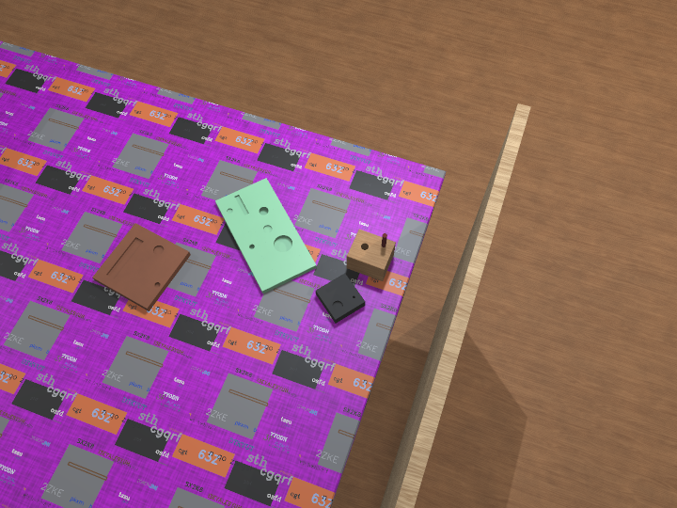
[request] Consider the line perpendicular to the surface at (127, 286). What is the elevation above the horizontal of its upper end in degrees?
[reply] Approximately 90°
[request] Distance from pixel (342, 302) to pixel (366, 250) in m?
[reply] Approximately 0.092m
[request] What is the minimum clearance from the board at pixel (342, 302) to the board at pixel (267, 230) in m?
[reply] Approximately 0.041m
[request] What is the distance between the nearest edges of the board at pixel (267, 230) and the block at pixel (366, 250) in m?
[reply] Approximately 0.051m
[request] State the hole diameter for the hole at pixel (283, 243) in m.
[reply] Approximately 0.032m
